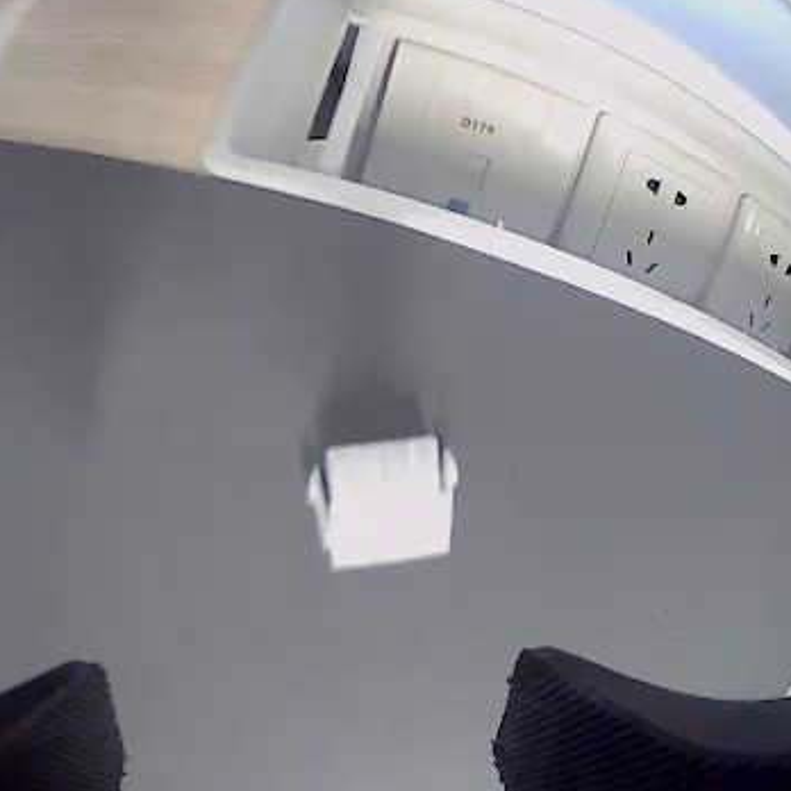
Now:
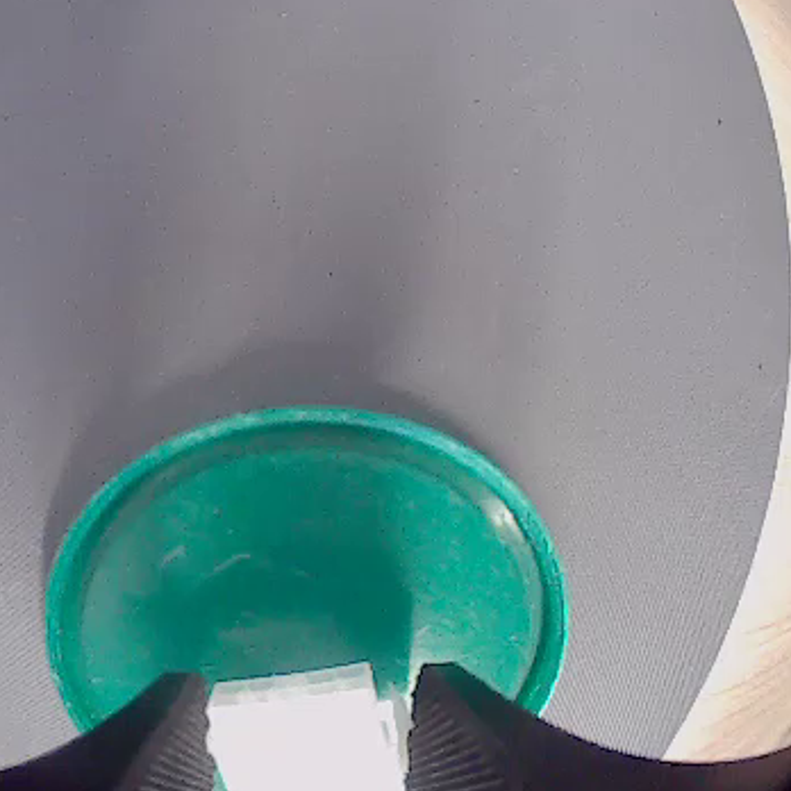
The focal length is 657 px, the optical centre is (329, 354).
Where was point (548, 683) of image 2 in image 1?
out of view
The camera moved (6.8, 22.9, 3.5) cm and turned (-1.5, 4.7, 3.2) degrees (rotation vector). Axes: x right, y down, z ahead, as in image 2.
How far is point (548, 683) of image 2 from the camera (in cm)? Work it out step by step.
Same point in image 1: out of view, so can't triangulate
Depth by eye ≈ 9.2 cm
